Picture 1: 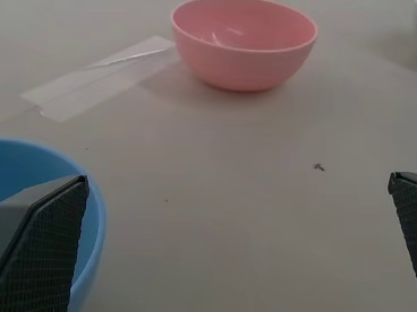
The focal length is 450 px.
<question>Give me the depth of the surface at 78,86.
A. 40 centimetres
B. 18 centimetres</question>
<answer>A</answer>
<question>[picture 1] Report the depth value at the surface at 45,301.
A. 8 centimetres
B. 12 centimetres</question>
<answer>A</answer>
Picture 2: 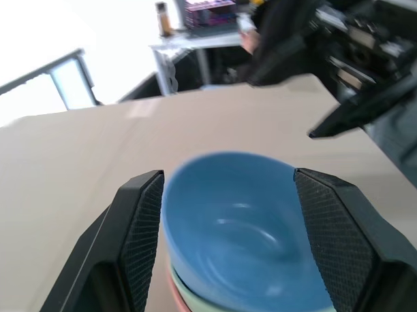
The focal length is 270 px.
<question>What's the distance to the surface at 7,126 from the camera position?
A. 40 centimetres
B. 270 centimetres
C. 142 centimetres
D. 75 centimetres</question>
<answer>D</answer>
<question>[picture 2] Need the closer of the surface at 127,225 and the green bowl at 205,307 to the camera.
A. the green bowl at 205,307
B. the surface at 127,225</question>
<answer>B</answer>
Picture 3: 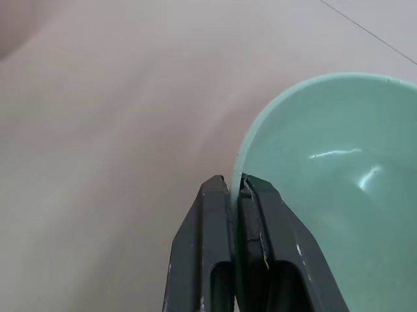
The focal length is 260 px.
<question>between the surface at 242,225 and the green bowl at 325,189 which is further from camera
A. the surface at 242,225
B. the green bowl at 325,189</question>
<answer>B</answer>
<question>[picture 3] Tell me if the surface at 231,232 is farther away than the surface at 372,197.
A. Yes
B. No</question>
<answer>B</answer>
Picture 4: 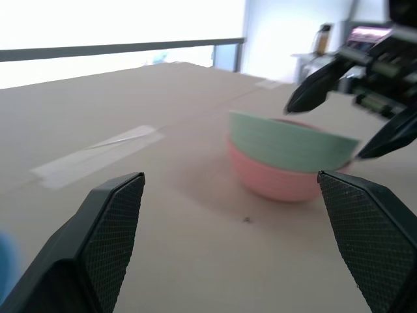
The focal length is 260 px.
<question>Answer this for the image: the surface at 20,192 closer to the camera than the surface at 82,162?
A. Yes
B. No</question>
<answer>A</answer>
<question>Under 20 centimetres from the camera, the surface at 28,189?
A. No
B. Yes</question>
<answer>A</answer>
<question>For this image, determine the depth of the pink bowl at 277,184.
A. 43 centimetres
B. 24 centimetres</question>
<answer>B</answer>
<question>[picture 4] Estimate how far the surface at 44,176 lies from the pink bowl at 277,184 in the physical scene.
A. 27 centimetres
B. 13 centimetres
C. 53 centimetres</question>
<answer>A</answer>
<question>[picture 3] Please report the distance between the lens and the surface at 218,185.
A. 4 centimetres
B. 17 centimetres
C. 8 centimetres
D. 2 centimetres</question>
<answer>C</answer>
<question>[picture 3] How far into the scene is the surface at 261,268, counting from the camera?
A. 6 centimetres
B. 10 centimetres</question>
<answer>A</answer>
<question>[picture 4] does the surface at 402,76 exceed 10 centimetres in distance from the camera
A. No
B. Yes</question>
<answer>B</answer>
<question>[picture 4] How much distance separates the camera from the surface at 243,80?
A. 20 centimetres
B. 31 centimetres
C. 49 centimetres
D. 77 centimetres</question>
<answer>D</answer>
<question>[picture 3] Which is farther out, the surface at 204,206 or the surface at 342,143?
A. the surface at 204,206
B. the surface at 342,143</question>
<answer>B</answer>
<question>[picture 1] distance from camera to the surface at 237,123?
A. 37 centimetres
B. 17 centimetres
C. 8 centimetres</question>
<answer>A</answer>
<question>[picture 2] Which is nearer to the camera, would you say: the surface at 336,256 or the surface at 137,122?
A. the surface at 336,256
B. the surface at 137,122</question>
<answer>A</answer>
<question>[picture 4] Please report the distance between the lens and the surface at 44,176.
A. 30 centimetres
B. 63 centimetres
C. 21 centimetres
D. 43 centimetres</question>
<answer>A</answer>
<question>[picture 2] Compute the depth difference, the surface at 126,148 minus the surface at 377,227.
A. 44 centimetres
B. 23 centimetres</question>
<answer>A</answer>
